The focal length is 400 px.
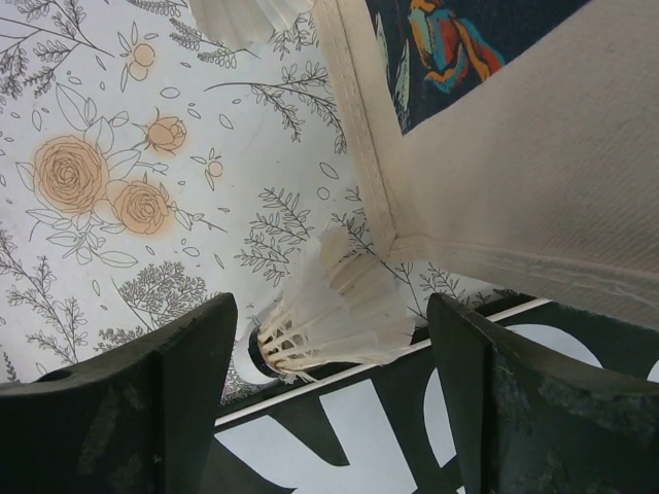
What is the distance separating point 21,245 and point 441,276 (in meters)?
0.22

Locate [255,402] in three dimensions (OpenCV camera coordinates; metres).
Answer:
(-0.040, 0.078, 0.207)

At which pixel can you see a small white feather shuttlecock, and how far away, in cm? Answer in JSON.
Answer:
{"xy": [335, 309], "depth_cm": 15.0}

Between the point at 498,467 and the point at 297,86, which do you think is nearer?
the point at 498,467

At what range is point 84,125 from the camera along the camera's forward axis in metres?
0.20

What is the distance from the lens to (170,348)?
92 mm

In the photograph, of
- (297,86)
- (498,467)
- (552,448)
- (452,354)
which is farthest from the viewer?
(297,86)

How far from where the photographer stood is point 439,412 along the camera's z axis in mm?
198

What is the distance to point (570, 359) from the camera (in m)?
0.08

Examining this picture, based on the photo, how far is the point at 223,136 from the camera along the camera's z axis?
0.649 ft

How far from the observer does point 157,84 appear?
7.70 inches

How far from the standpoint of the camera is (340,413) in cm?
20.1

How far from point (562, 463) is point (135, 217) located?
0.20 metres

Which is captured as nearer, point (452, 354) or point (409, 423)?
point (452, 354)

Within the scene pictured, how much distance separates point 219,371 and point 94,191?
135 mm

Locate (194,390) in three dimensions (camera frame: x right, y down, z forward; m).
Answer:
(-0.037, 0.037, 0.106)

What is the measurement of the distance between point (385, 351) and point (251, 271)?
85 mm

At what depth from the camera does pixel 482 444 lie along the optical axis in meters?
0.10
